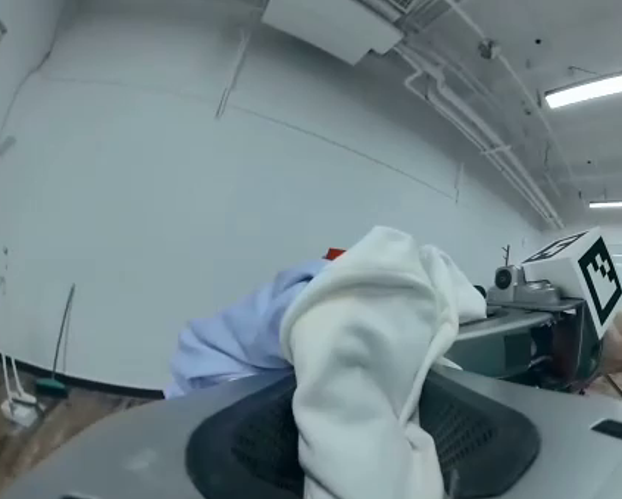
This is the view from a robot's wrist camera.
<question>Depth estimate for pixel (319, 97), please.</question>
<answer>172 centimetres.</answer>
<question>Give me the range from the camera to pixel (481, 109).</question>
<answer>201 centimetres.</answer>
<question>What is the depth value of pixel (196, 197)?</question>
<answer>145 centimetres.</answer>
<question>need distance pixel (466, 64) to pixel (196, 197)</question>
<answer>302 centimetres.</answer>
